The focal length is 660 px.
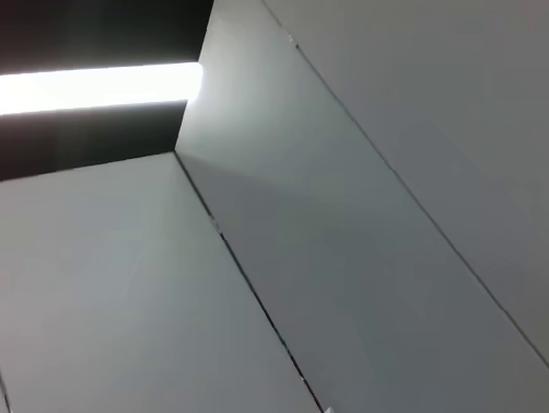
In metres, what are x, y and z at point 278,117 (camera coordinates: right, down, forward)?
(0.006, -0.131, 0.984)

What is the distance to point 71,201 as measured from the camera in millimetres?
1169

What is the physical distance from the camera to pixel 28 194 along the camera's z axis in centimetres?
115.6

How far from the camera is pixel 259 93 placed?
1018 millimetres

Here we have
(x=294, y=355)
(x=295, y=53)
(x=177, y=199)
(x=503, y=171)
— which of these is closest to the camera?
(x=503, y=171)

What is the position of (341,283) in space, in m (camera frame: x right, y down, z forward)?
(0.093, 0.106, 0.913)

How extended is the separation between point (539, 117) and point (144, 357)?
663 mm

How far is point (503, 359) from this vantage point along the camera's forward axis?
68.9 cm

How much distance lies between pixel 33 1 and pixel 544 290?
2561 millimetres

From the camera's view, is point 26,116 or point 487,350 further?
point 26,116

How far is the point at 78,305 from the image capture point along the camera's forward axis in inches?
40.74

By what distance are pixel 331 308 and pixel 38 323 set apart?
0.437 meters

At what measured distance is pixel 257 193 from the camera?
1.072 meters

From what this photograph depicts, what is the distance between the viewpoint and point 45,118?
10.464 ft

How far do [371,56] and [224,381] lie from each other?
1.726 ft

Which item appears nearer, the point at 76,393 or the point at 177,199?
the point at 76,393

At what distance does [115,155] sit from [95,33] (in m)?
0.784

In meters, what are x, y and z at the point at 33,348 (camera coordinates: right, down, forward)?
(-0.348, 0.206, 0.969)

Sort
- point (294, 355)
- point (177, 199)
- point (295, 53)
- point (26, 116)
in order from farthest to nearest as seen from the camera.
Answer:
point (26, 116)
point (177, 199)
point (294, 355)
point (295, 53)

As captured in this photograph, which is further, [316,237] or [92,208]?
[92,208]

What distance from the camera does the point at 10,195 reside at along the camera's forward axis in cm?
114.5

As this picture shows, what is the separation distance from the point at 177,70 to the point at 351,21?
100.96 inches

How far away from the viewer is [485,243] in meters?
0.686
